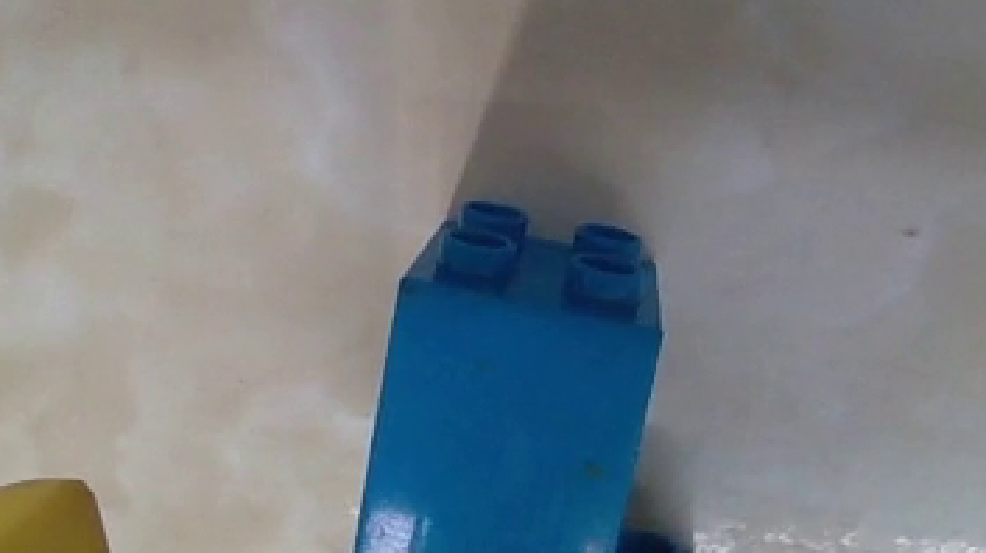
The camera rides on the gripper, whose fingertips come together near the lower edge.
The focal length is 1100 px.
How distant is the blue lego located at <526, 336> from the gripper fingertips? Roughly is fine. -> around 4 centimetres
